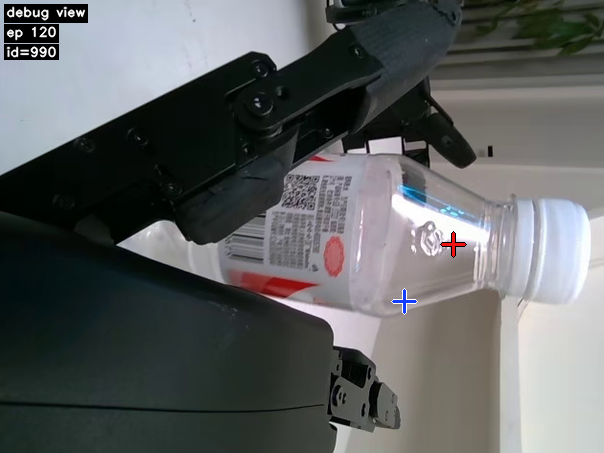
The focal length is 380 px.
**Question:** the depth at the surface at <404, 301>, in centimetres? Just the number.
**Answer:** 11.4

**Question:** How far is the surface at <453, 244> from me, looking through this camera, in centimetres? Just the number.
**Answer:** 10.8

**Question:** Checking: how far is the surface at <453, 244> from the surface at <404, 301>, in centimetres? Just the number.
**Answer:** 2.3

